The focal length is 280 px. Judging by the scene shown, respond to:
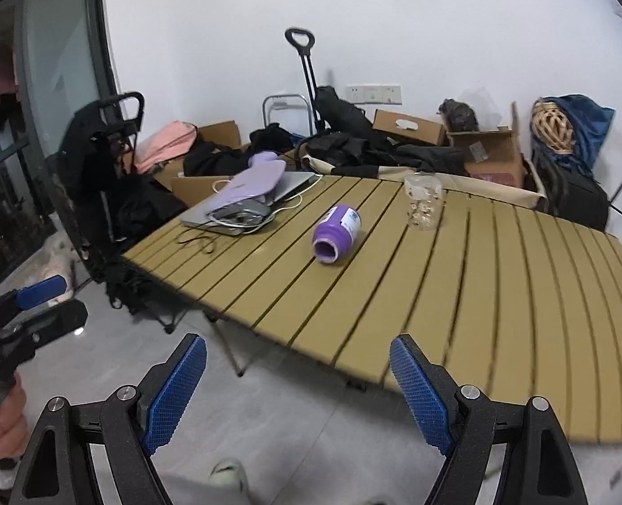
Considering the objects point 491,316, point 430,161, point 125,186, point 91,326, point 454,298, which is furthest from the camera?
point 91,326

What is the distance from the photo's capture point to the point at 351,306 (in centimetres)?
35.3

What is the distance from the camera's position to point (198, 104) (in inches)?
59.77

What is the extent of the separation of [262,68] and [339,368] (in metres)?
1.45

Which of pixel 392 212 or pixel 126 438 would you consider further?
pixel 392 212

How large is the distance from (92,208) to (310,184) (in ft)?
2.94

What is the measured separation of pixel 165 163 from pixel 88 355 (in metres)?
1.09

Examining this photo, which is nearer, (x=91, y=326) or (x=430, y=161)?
(x=430, y=161)

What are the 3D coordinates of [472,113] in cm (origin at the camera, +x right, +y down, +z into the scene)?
(58.1, -49.6, 76.7)

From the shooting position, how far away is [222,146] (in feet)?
5.15

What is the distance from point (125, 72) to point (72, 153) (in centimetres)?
107.8

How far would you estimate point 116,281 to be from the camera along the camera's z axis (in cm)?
85.6

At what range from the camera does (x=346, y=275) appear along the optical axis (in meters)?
0.40

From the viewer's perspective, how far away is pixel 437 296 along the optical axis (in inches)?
13.47

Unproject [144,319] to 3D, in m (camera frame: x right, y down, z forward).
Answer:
(-0.750, 0.299, 1.053)

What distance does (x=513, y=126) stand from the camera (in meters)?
0.64

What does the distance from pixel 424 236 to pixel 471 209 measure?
0.17m

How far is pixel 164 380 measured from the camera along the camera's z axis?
0.259 ft

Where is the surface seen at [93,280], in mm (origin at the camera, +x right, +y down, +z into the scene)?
(-1423, 170, 1384)

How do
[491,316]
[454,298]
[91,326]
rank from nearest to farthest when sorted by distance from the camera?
1. [491,316]
2. [454,298]
3. [91,326]

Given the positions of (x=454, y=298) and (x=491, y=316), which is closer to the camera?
(x=491, y=316)

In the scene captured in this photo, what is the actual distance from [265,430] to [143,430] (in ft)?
2.39

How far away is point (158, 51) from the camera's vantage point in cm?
131.5
